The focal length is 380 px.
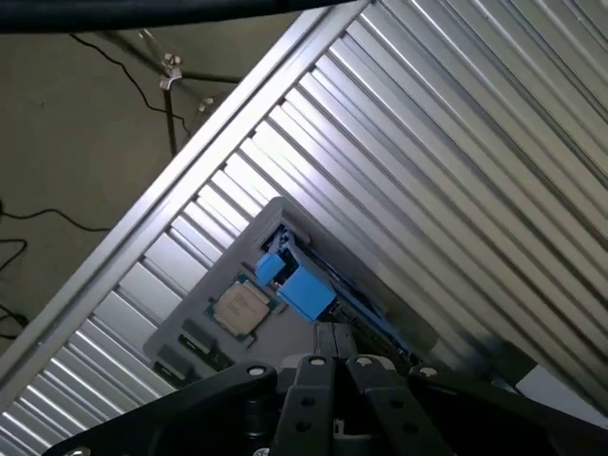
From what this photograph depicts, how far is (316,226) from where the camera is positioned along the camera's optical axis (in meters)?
0.359

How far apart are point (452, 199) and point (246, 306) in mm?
221

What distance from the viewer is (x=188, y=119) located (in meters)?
1.104

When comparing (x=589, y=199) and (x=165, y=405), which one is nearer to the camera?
(x=165, y=405)

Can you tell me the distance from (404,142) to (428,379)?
0.285 meters

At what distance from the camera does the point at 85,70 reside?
1161 millimetres

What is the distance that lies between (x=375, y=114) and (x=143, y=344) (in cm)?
31.8

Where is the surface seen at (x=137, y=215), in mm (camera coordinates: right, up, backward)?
(-159, 16, -355)

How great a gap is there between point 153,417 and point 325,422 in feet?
0.125

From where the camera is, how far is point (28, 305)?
1.237 metres

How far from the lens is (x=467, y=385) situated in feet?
0.318

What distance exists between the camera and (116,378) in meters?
0.377

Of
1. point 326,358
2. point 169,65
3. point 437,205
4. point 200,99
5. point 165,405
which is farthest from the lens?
point 200,99

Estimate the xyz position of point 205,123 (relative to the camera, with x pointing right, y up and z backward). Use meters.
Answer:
(-0.091, 0.100, -0.346)

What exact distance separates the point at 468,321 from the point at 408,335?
64 mm

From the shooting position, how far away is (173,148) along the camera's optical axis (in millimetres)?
1010

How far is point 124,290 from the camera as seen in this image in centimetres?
37.0

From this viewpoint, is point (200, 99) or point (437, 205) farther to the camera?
point (200, 99)

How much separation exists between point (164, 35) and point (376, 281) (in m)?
1.129

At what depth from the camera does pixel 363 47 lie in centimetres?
33.9

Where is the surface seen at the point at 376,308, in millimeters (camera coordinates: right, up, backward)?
(62, -65, -316)

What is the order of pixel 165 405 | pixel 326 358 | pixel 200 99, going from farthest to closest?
pixel 200 99
pixel 326 358
pixel 165 405

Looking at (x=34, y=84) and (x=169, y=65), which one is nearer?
(x=169, y=65)
